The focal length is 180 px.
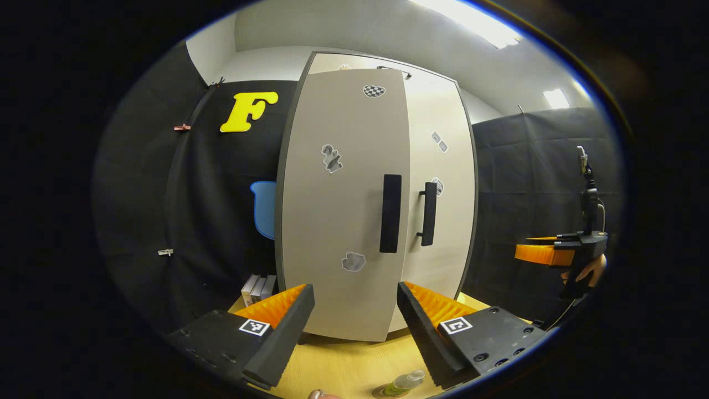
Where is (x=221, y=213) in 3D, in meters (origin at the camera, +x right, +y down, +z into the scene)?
(-0.631, 0.062, 0.678)

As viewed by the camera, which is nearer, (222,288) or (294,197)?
(294,197)

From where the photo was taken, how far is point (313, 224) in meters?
0.337

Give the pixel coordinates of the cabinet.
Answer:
(376, 199)

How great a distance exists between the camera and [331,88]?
33.9 cm

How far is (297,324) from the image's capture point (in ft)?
0.298

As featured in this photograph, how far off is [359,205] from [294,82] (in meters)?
1.034

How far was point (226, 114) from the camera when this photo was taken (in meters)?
0.649

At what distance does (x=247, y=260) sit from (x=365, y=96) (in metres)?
0.919

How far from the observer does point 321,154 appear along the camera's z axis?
338 mm

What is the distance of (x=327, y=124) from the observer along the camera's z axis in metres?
0.338

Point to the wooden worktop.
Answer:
(343, 366)

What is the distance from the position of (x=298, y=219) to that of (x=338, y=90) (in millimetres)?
343

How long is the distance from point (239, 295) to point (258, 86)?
1364 mm

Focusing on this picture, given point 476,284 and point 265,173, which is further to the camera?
point 476,284

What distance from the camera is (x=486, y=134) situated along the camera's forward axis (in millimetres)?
920

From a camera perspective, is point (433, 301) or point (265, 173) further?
point (265, 173)

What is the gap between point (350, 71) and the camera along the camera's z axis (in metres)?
0.333

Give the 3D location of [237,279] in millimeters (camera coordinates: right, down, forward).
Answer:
(-613, 465, 707)
